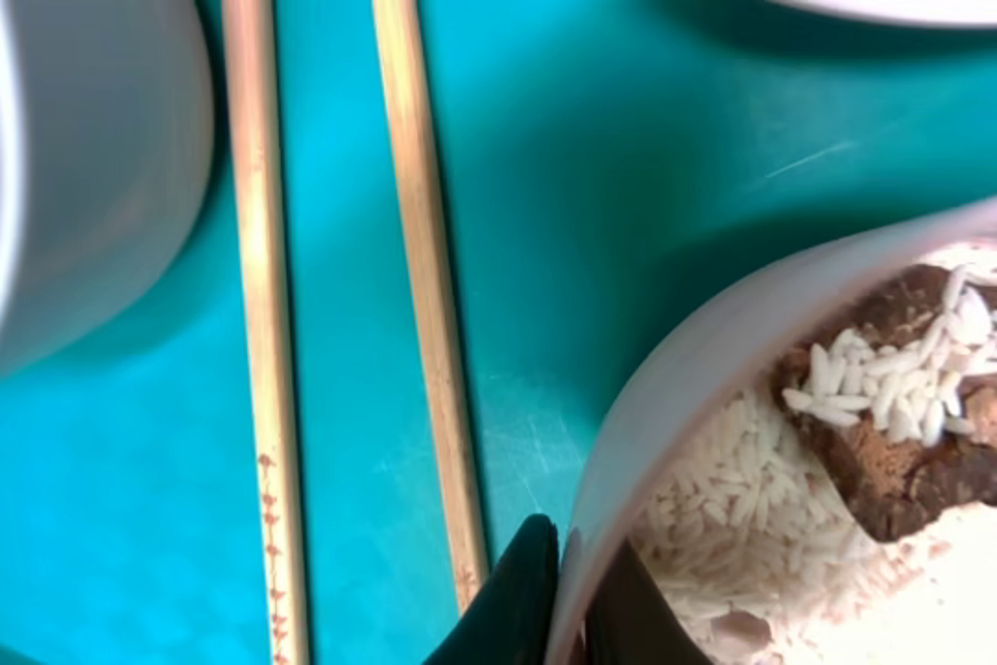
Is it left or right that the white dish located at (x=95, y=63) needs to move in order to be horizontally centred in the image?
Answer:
right
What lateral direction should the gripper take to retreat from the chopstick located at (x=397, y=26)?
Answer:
right
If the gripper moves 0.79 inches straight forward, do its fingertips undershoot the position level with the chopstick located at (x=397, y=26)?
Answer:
Yes
